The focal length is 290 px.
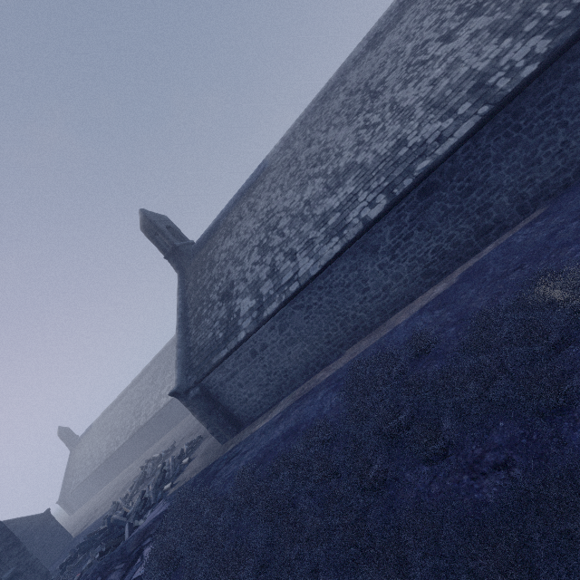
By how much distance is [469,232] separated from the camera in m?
8.55

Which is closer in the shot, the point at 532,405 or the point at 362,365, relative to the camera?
the point at 532,405

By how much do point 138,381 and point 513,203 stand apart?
4984cm

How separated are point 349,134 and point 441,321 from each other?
823 centimetres

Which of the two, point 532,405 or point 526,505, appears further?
point 532,405

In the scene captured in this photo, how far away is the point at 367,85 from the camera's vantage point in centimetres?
1190

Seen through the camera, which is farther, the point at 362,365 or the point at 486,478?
the point at 362,365

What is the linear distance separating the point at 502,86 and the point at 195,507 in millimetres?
14428

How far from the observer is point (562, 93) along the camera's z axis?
23.8 ft

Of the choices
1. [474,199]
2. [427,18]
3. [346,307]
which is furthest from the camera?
[427,18]

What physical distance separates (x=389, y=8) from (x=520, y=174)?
1062 centimetres

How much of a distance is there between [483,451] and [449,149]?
7.62 meters

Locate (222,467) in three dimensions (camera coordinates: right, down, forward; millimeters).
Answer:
(-2441, 6405, 10484)

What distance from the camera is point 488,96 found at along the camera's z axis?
7758 mm

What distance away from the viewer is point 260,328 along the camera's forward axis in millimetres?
11297

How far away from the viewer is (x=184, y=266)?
17875mm

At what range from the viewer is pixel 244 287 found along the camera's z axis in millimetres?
12602

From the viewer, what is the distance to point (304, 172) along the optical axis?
41.1 feet

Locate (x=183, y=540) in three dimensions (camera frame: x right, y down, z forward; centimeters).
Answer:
(-269, 633, 733)

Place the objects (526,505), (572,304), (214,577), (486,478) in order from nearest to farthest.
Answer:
(526,505) < (486,478) < (572,304) < (214,577)

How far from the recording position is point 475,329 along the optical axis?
16.4 ft

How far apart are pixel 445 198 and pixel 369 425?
269 inches

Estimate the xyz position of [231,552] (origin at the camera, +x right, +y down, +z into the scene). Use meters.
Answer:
(-1.01, 4.55, 5.03)
